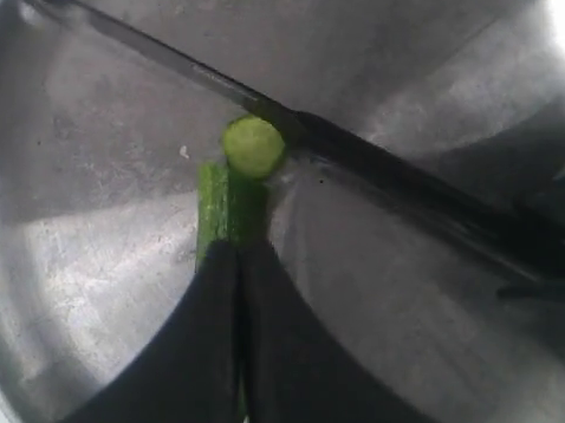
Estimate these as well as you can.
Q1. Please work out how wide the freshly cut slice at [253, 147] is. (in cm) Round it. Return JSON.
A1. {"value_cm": 2}

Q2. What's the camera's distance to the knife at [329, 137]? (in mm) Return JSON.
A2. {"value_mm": 218}

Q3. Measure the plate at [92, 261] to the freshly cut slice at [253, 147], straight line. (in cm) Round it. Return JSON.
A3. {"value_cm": 7}

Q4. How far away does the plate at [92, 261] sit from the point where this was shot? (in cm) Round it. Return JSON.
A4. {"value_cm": 21}

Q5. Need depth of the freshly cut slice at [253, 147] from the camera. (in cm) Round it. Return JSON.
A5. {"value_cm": 20}

